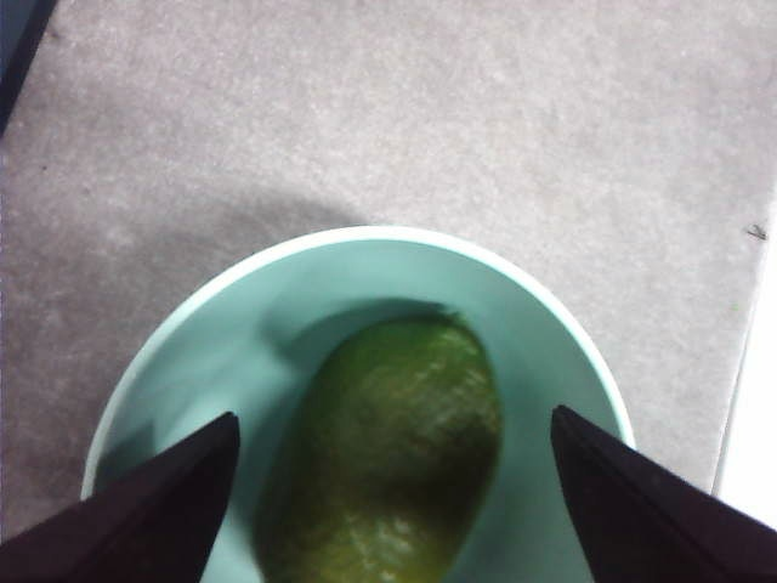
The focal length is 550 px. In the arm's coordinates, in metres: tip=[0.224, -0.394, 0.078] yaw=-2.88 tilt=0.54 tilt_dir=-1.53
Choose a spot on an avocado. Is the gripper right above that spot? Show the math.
Avocado: at (389, 451)
Going straight down, the gripper lands at: (400, 424)
Error right in the picture ≈ -0.003 m
Error up in the picture ≈ -0.007 m
Picture right, in the arm's axes = (cos(yaw), sin(yaw)) = (cos(-2.88), sin(-2.88)) = (-0.966, -0.259)
Picture up, in the arm's axes = (-sin(yaw), cos(yaw)) = (0.259, -0.966)
Move = error right × picture right + error up × picture up = -0.003 × (-0.966, -0.259) + (-0.007) × (0.259, -0.966) = (0.001, 0.008) m
Goal = tip + move = (0.224, -0.394) + (0.001, 0.008) = (0.225, -0.386) m
Length of the move = √(0.001² + 0.008²) = 0.008 m
Lined up (within 0.02 m)? 0.008 < 0.02, so yes
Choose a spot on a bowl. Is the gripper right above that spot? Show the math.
Bowl: at (242, 327)
Going straight down, the gripper lands at: (400, 424)
Error right in the picture ≈ -0.038 m
Error up in the picture ≈ 0.023 m
Picture right, in the arm's axes = (cos(yaw), sin(yaw)) = (cos(-2.88), sin(-2.88)) = (-0.966, -0.259)
Picture up, in the arm's axes = (-sin(yaw), cos(yaw)) = (0.259, -0.966)
Move = error right × picture right + error up × picture up = -0.038 × (-0.966, -0.259) + 0.023 × (0.259, -0.966) = (0.043, -0.012) m
Goal = tip + move = (0.224, -0.394) + (0.043, -0.012) = (0.267, -0.406) m
Length of the move = √(0.043² + (-0.012)²) = 0.045 m
Lined up (within 0.02 m)? 0.045 ≥ 0.02, so no
